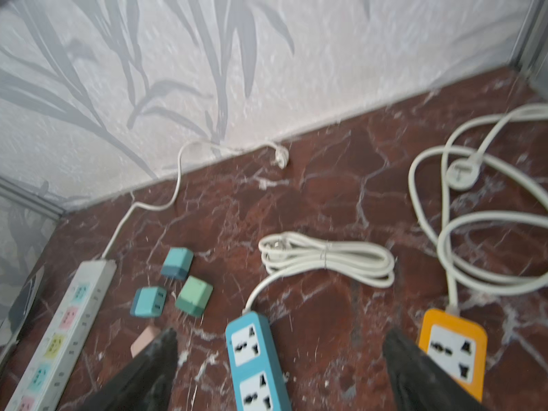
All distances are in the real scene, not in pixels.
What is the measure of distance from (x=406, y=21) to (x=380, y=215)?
0.299 m

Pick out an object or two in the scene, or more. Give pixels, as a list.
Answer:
- looped cord (491, 228)
- bundled cord (328, 257)

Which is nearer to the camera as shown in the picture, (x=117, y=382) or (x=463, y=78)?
(x=117, y=382)

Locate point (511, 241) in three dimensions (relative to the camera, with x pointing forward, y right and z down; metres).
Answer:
(0.255, 0.269, 0.038)

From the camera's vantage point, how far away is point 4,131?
538mm

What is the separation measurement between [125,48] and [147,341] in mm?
451

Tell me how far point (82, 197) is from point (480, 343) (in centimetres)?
93.8

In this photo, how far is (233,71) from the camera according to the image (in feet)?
1.424

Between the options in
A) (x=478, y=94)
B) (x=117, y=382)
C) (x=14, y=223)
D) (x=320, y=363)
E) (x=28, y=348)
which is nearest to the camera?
(x=117, y=382)

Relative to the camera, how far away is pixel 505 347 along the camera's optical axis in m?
0.217

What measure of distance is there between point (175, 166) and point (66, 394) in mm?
461

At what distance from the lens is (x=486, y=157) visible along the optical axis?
0.979ft

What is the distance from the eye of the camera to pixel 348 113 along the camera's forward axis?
0.469 metres

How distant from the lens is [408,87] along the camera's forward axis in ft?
1.450

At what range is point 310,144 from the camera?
45.9 cm

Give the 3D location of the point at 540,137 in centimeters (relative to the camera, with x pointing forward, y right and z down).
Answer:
(29.6, 35.0, -8.2)

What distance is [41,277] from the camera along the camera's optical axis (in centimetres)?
56.2

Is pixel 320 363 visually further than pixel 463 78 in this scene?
No
